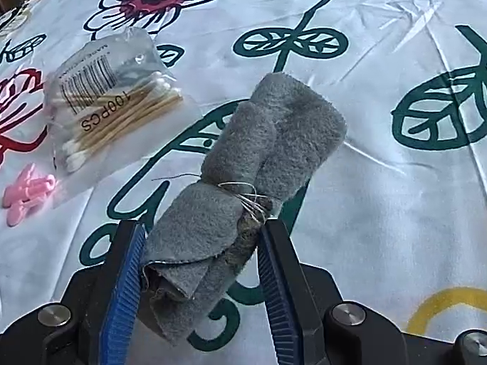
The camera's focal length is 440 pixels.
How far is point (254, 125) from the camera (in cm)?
13.2
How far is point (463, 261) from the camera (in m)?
0.120
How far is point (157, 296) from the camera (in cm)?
11.7
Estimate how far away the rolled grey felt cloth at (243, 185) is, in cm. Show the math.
True size ≈ 8.9 cm
Endpoints: (140, 320), (315, 91)
Apparent size = sqrt((315 - 140)^2 + (320 - 91)^2) = 288 px
Distance from the camera = focal length * true size / apparent size = 440 * 8.9 / 288 = 13.6 cm
